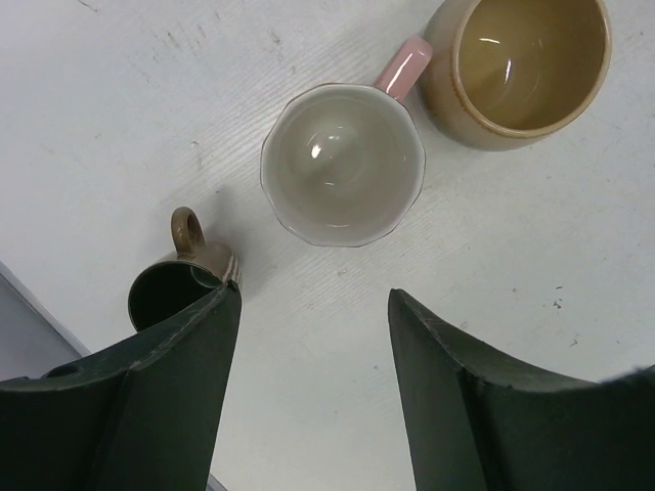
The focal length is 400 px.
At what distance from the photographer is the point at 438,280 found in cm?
34.0

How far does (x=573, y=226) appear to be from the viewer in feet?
1.076

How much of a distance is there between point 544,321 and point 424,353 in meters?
0.313

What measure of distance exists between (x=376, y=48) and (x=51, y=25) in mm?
230

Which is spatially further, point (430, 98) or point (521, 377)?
point (430, 98)

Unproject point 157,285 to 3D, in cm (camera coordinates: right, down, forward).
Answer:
(-11.6, 2.5, 27.7)

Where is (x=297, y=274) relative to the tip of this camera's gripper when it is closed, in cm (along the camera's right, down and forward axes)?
(-1.8, 0.3, 18.8)

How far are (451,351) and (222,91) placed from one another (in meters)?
0.271

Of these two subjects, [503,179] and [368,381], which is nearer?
[503,179]

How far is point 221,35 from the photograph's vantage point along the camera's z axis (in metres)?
0.284

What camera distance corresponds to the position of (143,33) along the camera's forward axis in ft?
0.930

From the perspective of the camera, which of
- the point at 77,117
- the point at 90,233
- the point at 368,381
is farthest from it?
the point at 368,381

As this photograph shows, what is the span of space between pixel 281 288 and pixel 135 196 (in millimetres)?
138

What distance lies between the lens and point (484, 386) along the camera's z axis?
0.203 feet

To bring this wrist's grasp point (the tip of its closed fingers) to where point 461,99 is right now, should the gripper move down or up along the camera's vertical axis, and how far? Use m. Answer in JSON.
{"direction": "up", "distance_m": 0.099}

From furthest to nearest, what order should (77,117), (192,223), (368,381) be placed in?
(368,381)
(77,117)
(192,223)

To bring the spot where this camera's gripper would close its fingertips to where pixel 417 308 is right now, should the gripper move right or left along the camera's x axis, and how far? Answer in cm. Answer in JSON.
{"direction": "right", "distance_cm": 3.2}

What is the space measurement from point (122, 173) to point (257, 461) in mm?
295

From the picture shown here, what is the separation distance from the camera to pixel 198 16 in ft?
0.921

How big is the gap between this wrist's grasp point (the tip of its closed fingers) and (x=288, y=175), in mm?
94

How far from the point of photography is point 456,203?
0.322m

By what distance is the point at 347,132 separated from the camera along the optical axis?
304 mm

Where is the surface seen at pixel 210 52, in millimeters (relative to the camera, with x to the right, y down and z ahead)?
(-83, -142, 288)

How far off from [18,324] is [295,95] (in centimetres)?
31.5

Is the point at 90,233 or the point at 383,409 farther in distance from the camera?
the point at 383,409

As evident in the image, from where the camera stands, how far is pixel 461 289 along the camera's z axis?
1.126ft

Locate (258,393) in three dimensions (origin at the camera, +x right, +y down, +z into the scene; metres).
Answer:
(-0.062, 0.132, 0.371)
